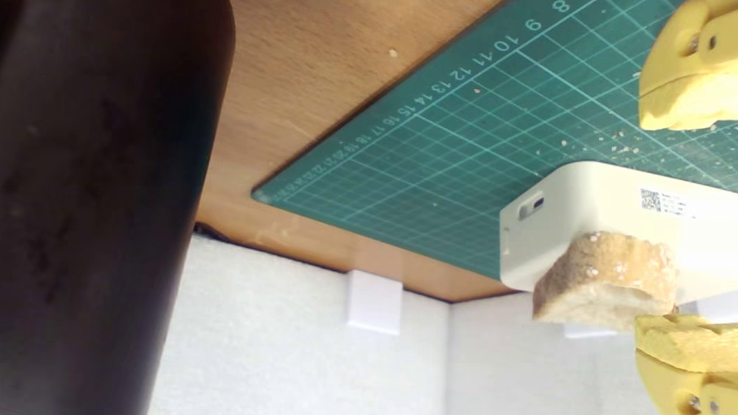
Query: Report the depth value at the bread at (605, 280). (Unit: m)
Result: about 0.288 m
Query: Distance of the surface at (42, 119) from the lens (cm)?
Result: about 12.5 cm
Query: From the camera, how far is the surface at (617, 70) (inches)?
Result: about 10.2 in
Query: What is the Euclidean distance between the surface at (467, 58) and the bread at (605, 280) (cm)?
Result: about 14.4 cm
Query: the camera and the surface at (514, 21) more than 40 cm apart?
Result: no
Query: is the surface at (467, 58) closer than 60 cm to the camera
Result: yes
